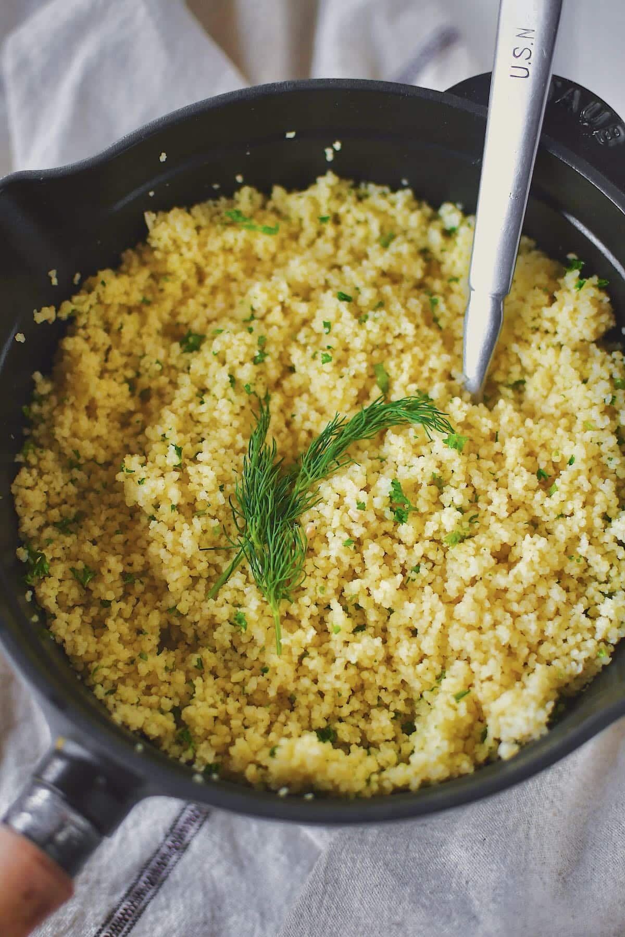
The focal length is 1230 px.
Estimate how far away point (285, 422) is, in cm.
48.0
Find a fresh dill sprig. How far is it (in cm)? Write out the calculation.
Position in the image: (298, 491)
Edge pixels: (208, 596), (420, 393)
Span in the image = sqrt((420 - 208)**2 + (596 - 393)**2) = 294 px
Actual span ~ 11.0 cm
Depth = focal length * actual span / span in the image = 1230 * 11.0 / 294 = 46.0 cm
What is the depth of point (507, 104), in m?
0.43
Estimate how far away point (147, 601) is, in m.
0.46
